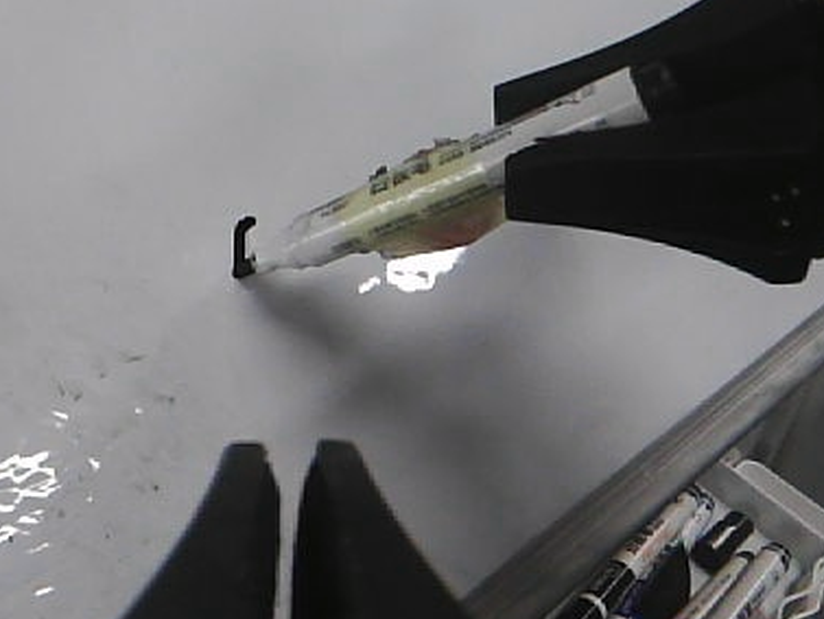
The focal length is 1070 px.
Question: Along the line the hand is pointing, how far ahead of the fingertips does the marker at column 591, row 613 lie (cm)? Digits only.
Answer: 31.1

Question: Tell me the up/down offset of the marker at column 591, row 613 relative to the end effector's line of sight in the wrist image. (in cm) Digits only. Count down as positive.
Answer: 28.0

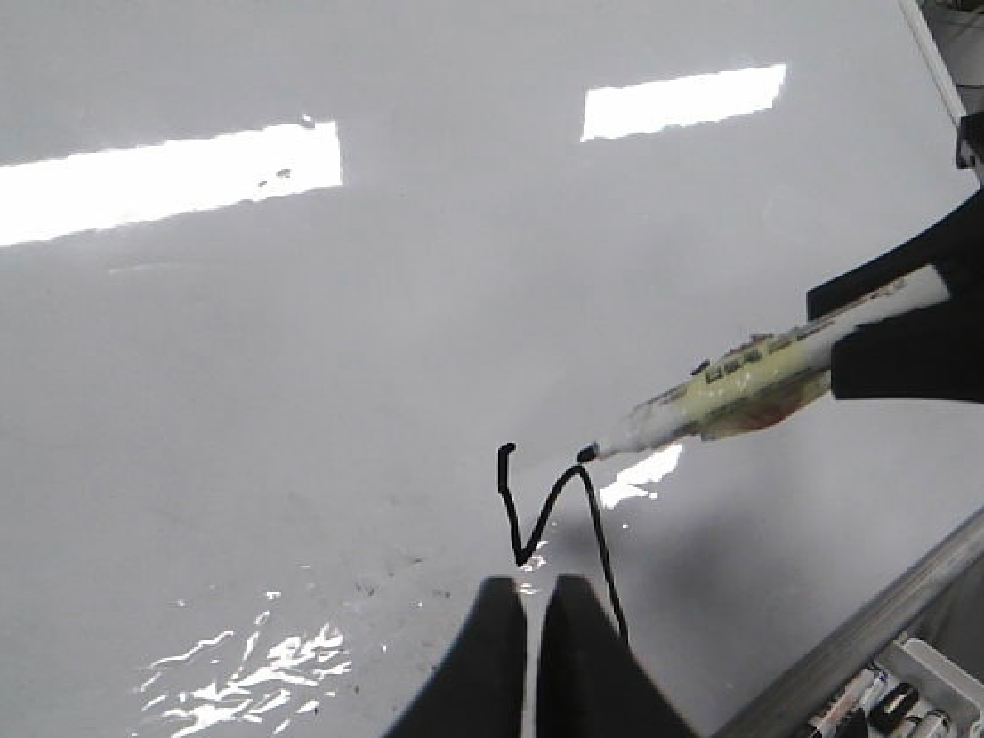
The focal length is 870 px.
Question: Along the line the hand is pointing, how far ahead of the fingertips does the marker at column 769, row 377 lie (cm)? Digits only.
Answer: 15.3

